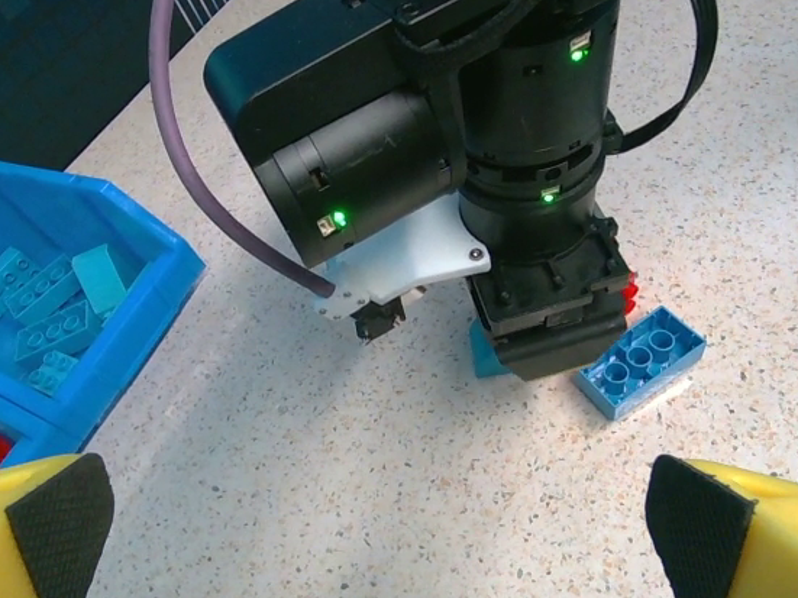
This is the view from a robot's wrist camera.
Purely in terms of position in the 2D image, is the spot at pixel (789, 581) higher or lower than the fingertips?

lower

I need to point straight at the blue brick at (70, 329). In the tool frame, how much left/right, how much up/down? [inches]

left by 9.6 inches, down by 6.3 inches

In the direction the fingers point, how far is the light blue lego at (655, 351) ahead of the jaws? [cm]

19.2 centimetres

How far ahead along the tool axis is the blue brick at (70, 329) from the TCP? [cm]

30.3 centimetres

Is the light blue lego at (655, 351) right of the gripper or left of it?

right

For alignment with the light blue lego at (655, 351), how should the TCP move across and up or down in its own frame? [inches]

right by 6.0 inches, down by 4.0 inches

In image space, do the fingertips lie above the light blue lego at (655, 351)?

no

